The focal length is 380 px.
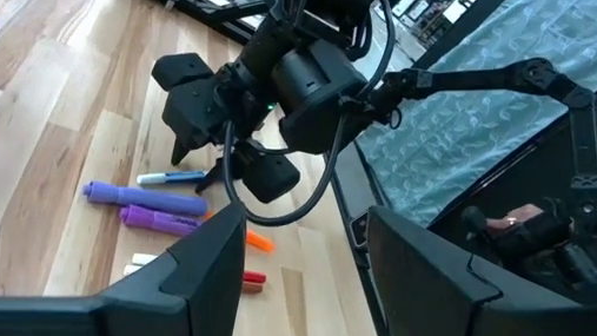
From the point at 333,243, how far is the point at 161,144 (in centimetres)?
26.2

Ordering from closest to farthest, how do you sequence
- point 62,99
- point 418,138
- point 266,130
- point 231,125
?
point 231,125
point 62,99
point 266,130
point 418,138

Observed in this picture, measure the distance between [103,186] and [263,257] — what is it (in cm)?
18.6

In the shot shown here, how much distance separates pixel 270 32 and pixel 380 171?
2469 mm

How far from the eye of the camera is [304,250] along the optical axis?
48.3 centimetres

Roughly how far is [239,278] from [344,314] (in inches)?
15.50

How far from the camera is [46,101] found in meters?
0.38

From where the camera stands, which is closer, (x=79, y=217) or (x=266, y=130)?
(x=79, y=217)

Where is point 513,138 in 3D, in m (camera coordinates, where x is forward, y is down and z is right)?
(2.106, -0.160, 1.161)

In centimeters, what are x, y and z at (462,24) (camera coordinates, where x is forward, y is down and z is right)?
(258.3, -96.7, 109.7)

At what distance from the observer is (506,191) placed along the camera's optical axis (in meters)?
2.08

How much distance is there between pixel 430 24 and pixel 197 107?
5.12 meters

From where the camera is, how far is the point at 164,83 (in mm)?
387

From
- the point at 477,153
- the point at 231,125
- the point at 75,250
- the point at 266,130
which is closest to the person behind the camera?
the point at 75,250

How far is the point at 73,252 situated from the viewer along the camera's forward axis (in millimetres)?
299

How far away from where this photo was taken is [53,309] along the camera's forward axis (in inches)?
1.31

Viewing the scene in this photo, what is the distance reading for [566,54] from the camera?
2.00 metres

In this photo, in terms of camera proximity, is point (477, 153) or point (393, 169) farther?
point (393, 169)

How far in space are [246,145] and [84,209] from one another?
0.528ft

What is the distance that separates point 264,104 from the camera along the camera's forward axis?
35.6cm

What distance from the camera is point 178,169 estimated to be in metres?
0.43

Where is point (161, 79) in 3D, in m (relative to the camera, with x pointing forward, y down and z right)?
(0.388, -0.092, -0.143)

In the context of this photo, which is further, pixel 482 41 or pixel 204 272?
pixel 482 41
